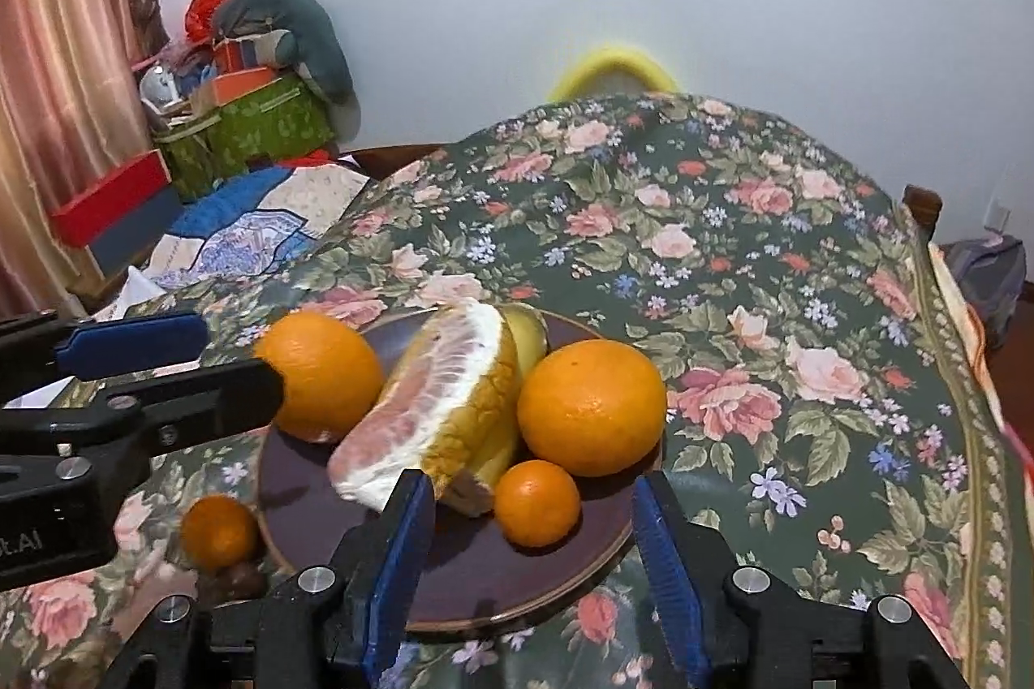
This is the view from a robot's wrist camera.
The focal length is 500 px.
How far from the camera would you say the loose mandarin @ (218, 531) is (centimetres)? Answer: About 18.2 cm from the camera.
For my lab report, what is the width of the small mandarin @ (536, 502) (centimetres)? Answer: 3.3 cm, roughly.
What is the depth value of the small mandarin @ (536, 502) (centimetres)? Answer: Looks like 18.1 cm.
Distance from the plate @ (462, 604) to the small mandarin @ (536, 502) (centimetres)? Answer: 4.7 cm or so.
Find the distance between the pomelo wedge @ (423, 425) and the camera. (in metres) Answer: Roughly 0.176 m from the viewpoint.
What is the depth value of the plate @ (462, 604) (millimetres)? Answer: 168 mm or so.
